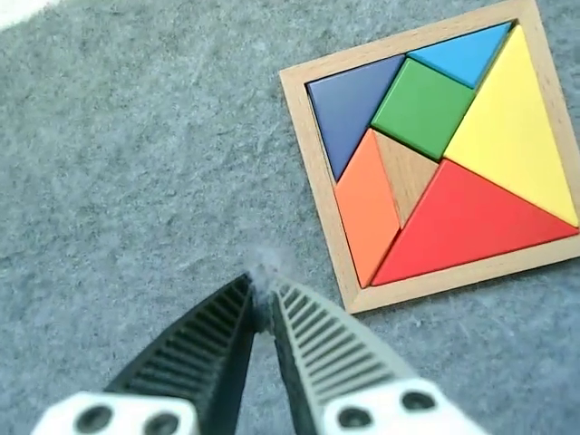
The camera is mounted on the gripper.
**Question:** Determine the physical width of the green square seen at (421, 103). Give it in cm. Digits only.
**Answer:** 3.5

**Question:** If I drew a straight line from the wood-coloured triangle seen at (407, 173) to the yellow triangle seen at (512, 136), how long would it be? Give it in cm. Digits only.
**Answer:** 4.8

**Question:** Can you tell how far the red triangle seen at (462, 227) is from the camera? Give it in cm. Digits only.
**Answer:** 18.5

